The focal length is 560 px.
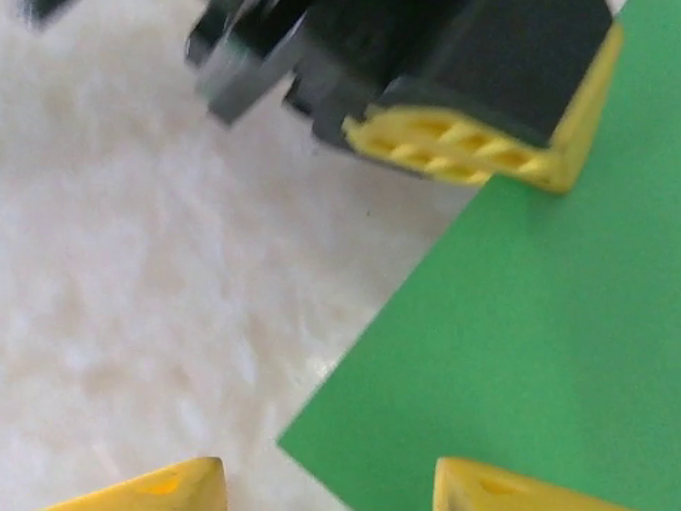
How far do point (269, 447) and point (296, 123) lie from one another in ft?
0.42

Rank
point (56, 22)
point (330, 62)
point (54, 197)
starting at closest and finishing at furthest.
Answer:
point (330, 62) → point (54, 197) → point (56, 22)

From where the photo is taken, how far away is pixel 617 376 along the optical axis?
144 millimetres

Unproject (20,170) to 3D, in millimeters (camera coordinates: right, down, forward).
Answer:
(-143, -38, 247)

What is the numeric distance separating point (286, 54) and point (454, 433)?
0.298 feet

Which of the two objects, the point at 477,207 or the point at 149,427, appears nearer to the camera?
the point at 477,207

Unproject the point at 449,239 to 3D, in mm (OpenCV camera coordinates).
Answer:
(27, -4, 142)

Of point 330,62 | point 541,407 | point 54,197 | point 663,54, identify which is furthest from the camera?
point 54,197

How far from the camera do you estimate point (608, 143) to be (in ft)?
0.53

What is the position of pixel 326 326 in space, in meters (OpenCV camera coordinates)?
(-0.005, 0.024, 0.189)

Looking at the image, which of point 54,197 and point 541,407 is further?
point 54,197

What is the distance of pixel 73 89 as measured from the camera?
0.877 feet

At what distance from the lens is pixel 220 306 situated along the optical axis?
0.20m

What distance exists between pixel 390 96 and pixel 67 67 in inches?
9.00

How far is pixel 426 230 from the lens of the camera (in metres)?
0.20

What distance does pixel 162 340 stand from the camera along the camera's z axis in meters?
0.20

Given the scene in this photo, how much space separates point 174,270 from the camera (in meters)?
0.21

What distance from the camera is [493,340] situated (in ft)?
0.45

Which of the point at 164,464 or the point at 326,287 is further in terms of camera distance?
the point at 326,287

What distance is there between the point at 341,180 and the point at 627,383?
0.393 feet

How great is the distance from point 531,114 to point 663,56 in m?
0.09

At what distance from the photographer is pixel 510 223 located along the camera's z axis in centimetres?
14.7
